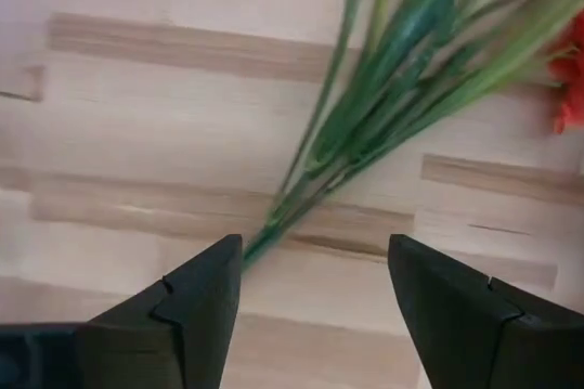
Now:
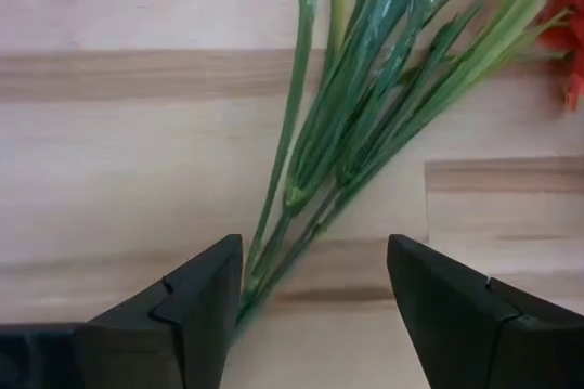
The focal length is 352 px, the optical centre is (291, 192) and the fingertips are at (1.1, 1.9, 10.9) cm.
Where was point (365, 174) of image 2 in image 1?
[372, 157]
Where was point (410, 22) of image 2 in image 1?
[432, 40]
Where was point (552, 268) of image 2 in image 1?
[512, 256]
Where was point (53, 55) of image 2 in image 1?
[151, 27]
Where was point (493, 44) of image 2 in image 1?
[502, 67]
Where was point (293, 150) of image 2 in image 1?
[319, 128]
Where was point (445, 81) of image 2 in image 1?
[453, 92]
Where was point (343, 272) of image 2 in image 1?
[343, 228]
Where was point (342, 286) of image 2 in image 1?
[341, 238]
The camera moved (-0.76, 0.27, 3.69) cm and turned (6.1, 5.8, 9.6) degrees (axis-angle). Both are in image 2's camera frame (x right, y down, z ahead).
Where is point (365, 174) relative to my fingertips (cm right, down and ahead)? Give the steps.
Same point in image 1: (372, 157)
Lens distortion: small
With the camera's turn undone = (372, 157) rotated by (-6.1, -5.8, -9.6) degrees = (331, 185)
Parallax in x = 331 - 365 = -34 px
Pixels from centre = 331 - 291 = 40 px
Depth = (focal length × move right - pixels from centre × move ahead) / parallax = (352 × (-0.76) - 40 × 3.69) / (-34) = (-267.52 - 147.6) / (-34) = -415.12 / (-34) = 12.2 cm
Right of the camera = (x - centre x) × depth / focal length = (365 - 291) × 12.2 / 352 = 2.6 cm
Down from the camera = (y - centre y) × depth / focal length = (174 - 192) × 12.2 / 352 = -0.6 cm
Offset = (right, down, depth) - fingertips = (2.6, -0.6, 12.2) - (1.1, 1.9, 10.9) = (1.5, -2.5, 1.3) cm
Between the fingers? no
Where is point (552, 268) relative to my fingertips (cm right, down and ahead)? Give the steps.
Same point in image 1: (512, 256)
Lens distortion: small
With the camera's turn undone = (512, 256) rotated by (-6.1, -5.8, -9.6) degrees = (479, 257)
Parallax in x = 479 - 552 = -73 px
Pixels from centre = 479 - 291 = 188 px
Depth = (focal length × move right - pixels from centre × move ahead) / parallax = (352 × (-0.76) - 188 × 3.69) / (-73) = (-267.52 - 693.72) / (-73) = -961.24 / (-73) = 13.2 cm
Right of the camera = (x - centre x) × depth / focal length = (552 - 291) × 13.2 / 352 = 9.8 cm
Down from the camera = (y - centre y) × depth / focal length = (268 - 192) × 13.2 / 352 = 2.8 cm
Offset = (right, down, depth) - fingertips = (9.8, 2.8, 13.2) - (1.1, 1.9, 10.9) = (8.7, 0.9, 2.3) cm
Between the fingers? no
